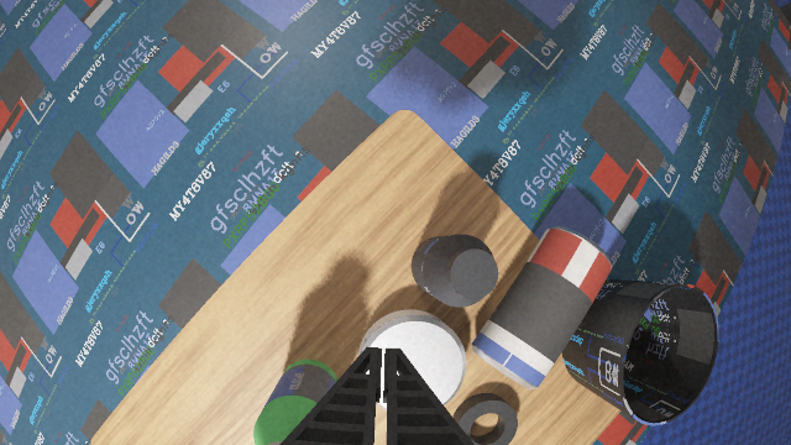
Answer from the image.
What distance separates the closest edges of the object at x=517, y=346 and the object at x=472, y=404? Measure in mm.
23
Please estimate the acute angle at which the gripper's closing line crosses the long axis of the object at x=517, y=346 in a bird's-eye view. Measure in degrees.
57
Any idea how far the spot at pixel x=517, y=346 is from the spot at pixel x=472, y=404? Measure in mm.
80
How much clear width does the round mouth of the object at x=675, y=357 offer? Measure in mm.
112
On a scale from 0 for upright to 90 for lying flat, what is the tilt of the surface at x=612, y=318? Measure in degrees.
1
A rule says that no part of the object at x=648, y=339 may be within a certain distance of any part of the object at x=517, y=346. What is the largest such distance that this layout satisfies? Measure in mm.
9
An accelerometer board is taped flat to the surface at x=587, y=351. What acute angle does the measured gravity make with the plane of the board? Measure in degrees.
2
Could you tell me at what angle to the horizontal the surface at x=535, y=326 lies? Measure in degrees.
22
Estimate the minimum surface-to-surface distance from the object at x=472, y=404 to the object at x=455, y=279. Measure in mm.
98
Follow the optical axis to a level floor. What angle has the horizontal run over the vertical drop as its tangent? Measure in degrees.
6
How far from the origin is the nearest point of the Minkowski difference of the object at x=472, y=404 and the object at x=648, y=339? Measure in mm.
65
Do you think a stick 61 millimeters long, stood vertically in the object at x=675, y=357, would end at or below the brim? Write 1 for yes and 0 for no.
1
